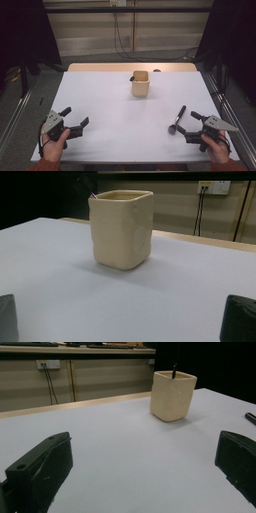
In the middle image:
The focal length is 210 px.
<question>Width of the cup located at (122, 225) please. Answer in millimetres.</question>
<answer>95</answer>
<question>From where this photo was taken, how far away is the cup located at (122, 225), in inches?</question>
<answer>11.6</answer>
